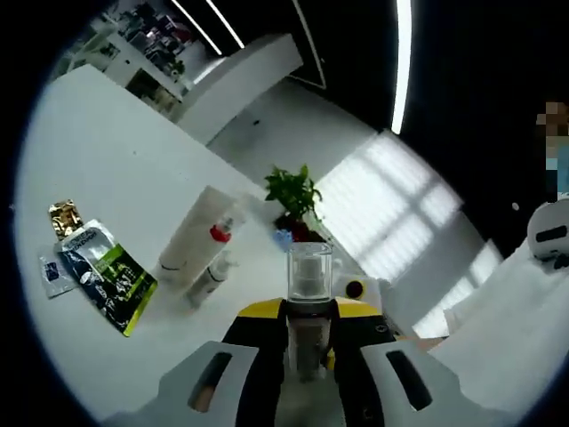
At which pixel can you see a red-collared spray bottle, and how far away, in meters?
(220, 233), 0.267 meters

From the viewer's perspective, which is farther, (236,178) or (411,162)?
(411,162)

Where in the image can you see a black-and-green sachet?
(108, 277)

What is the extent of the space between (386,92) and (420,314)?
3.06m

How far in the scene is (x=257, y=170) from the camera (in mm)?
2804

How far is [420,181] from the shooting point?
2.16 meters

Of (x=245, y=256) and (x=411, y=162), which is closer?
(x=245, y=256)

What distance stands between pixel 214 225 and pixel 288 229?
86.4 centimetres

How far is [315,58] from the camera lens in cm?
211.5

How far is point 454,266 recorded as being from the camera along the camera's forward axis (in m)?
1.79

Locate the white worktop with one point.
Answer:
(98, 169)

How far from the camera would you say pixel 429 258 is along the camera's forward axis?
193.9cm

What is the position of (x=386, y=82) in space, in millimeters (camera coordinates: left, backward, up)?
(-1167, -1926, 1917)

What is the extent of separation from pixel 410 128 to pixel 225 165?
2.58 m

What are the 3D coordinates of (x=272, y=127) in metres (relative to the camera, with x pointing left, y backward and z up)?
(0.512, -2.871, 1.537)

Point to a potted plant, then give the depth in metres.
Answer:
(293, 197), 1.011 metres

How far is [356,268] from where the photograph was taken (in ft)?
7.18

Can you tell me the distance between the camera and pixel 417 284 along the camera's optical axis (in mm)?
1914

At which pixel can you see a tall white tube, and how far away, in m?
(191, 230), 0.222 m

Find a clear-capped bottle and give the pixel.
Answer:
[308, 302]

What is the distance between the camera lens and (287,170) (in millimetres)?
2685

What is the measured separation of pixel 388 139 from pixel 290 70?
1.88 metres

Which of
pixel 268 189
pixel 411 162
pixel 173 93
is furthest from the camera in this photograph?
pixel 411 162
